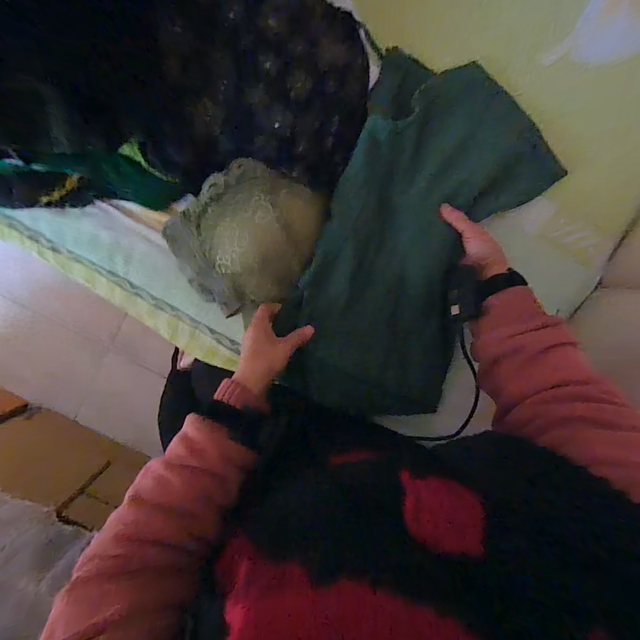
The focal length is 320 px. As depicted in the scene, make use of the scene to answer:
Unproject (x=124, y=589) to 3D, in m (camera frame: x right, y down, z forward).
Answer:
(-0.142, 0.196, 0.232)

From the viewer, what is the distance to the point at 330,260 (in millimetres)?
410

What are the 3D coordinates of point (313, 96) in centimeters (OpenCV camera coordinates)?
(-0.7, -25.5, 36.4)

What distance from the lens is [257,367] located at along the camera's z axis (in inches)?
14.43

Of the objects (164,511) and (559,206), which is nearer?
(164,511)

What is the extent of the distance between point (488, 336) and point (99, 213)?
0.521 meters

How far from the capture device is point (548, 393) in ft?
0.993

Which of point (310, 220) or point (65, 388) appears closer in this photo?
point (310, 220)

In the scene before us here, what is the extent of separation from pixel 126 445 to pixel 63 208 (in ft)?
2.379

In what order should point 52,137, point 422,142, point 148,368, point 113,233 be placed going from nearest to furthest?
point 52,137 → point 422,142 → point 113,233 → point 148,368

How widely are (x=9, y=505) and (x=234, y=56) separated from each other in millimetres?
825

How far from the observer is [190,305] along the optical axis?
18.19 inches

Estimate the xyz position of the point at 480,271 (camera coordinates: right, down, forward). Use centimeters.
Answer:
(20.6, -6.3, 41.0)

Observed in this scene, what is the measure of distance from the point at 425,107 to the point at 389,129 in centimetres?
5.3

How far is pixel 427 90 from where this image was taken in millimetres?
396

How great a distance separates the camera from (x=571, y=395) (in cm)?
29.6

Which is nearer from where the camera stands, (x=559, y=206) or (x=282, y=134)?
(x=282, y=134)

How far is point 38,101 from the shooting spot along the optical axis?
0.961 feet

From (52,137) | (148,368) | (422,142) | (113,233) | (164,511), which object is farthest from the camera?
(148,368)

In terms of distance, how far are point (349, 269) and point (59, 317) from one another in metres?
1.006

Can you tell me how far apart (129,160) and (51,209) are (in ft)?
0.495

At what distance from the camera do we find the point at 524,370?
12.72 inches

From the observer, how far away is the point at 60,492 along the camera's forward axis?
2.839 feet
